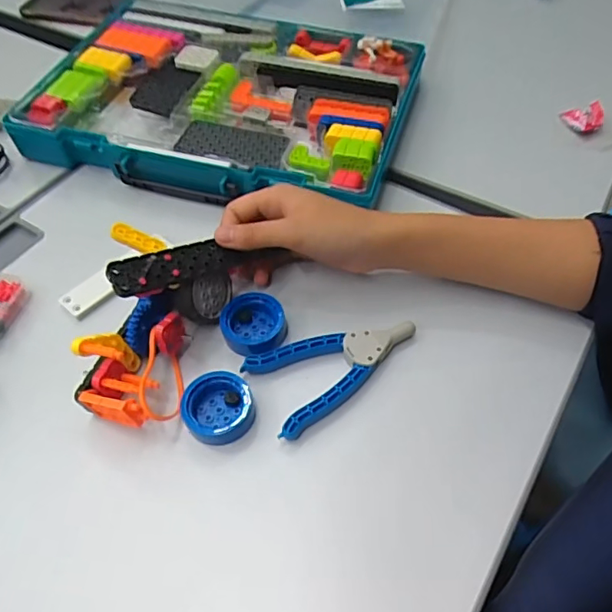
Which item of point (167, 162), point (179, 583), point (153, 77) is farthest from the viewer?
point (153, 77)

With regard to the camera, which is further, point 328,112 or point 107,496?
point 328,112

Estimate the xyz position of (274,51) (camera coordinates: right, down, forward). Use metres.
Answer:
(-0.031, -0.268, 0.585)

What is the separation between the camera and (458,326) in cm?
41.5

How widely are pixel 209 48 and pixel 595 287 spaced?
46.4 cm

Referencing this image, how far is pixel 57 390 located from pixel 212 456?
0.131m

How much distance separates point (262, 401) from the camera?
0.382m

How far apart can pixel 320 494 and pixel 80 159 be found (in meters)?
0.393

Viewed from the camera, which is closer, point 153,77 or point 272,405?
point 272,405

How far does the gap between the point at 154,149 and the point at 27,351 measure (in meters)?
0.205

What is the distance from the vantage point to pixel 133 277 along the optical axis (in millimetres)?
361

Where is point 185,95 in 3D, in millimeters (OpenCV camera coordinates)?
(-118, -207, 552)

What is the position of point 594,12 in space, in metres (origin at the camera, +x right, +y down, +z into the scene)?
(0.484, -0.487, 0.892)

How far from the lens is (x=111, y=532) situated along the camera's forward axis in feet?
1.129

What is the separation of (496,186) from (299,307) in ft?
1.868

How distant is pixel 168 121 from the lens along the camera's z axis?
1.750 ft

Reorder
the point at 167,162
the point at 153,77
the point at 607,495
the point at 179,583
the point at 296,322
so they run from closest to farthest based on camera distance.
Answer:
the point at 607,495 → the point at 179,583 → the point at 296,322 → the point at 167,162 → the point at 153,77

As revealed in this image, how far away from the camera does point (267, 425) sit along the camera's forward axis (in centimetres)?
37.1

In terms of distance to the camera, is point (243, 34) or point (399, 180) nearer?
point (399, 180)

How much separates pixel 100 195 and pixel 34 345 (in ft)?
0.543

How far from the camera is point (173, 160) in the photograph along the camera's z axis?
0.492 meters

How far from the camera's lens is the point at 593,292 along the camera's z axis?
0.392m

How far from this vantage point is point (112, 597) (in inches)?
12.96
